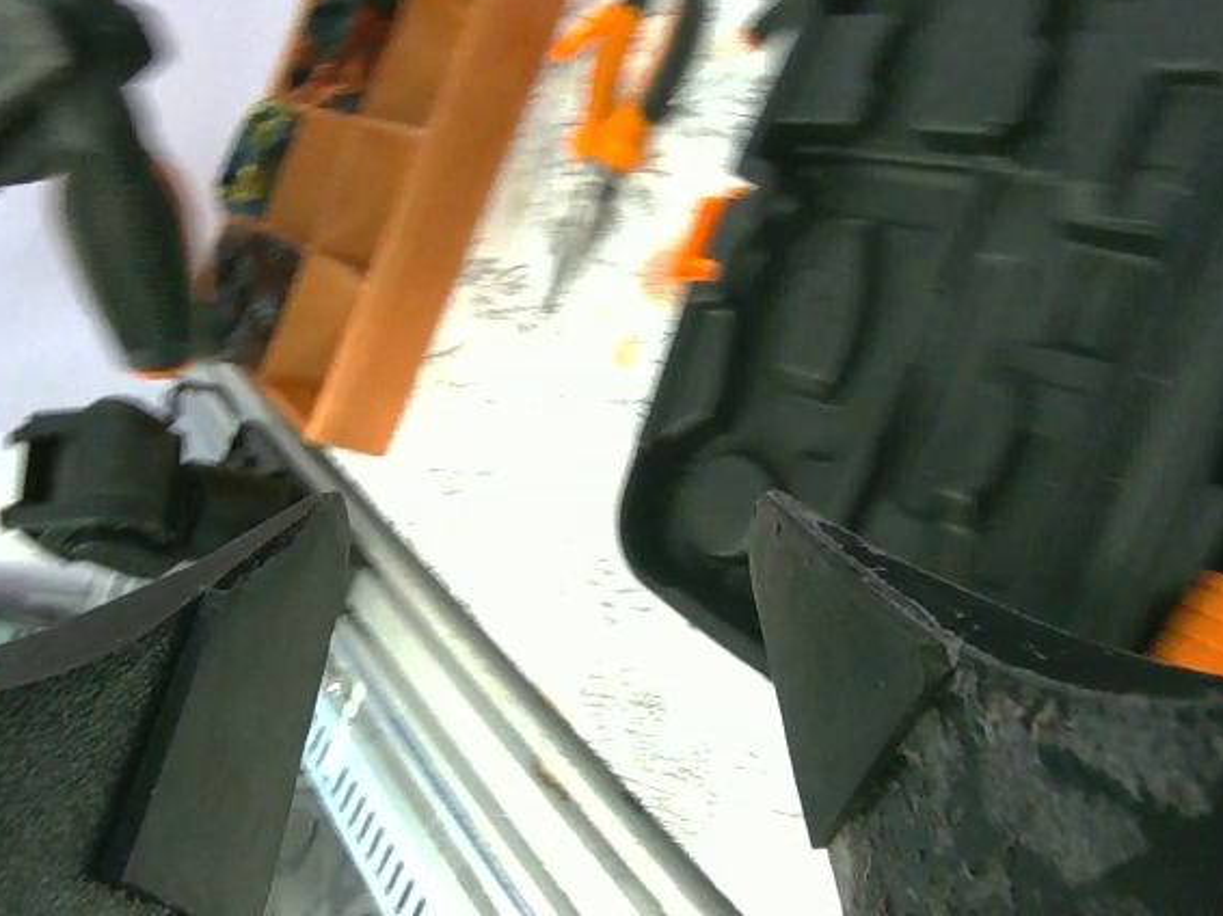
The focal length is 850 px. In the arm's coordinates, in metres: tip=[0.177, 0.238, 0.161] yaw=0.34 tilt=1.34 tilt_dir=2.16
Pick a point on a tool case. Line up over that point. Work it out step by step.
Tool case: at (958, 348)
Spot straight below the gripper: (919, 593)
Offset right in the image ≈ 0.025 m
Offset up in the image ≈ 0.070 m
Image right, in the arm's axes = (cos(yaw), sin(yaw)) = (cos(0.34), sin(0.34)) = (0.943, 0.333)
Image up, in the arm's axes = (-sin(yaw), cos(yaw)) = (-0.333, 0.943)
Move = offset right · image right + offset up · image up = 0.025 · (0.943, 0.333) + 0.070 · (-0.333, 0.943) = (0.000, 0.074) m
New position = tip + move = (0.177, 0.238) + (0.000, 0.074) = (0.177, 0.312) m
Length of the move = √(0.000² + 0.074²) = 0.074 m
Lined up before the move (within 0.02 m)? 0.074 ≥ 0.02, so no
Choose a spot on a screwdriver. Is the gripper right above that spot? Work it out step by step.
Screwdriver: at (122, 214)
Spot straight below the gripper: (919, 593)
Offset right in the image ≈ -0.080 m
Offset up in the image ≈ 0.074 m
Image right, in the arm's axes = (cos(yaw), sin(yaw)) = (cos(0.34), sin(0.34)) = (0.943, 0.333)
Image up, in the arm's axes = (-sin(yaw), cos(yaw)) = (-0.333, 0.943)
Move = offset right · image right + offset up · image up = -0.080 · (0.943, 0.333) + 0.074 · (-0.333, 0.943) = (-0.100, 0.043) m
New position = tip + move = (0.177, 0.238) + (-0.100, 0.043) = (0.077, 0.281) m
Length of the move = √((-0.100)² + 0.043²) = 0.109 m
Lined up (within 0.02 m)? 0.109 ≥ 0.02, so no
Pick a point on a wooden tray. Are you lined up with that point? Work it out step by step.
Wooden tray: at (472, 63)
Spot straight below the gripper: (919, 593)
Offset right in the image ≈ -0.169 m
Offset up in the image ≈ 0.279 m
Image right, in the arm's axes = (cos(yaw), sin(yaw)) = (cos(0.34), sin(0.34)) = (0.943, 0.333)
Image up, in the arm's axes = (-sin(yaw), cos(yaw)) = (-0.333, 0.943)
Move = offset right · image right + offset up · image up = -0.169 · (0.943, 0.333) + 0.279 · (-0.333, 0.943) = (-0.252, 0.207) m
New position = tip + move = (0.177, 0.238) + (-0.252, 0.207) = (-0.075, 0.445) m
Length of the move = √((-0.252)² + 0.207²) = 0.326 m
Lined up (within 0.02 m)? 0.326 ≥ 0.02, so no
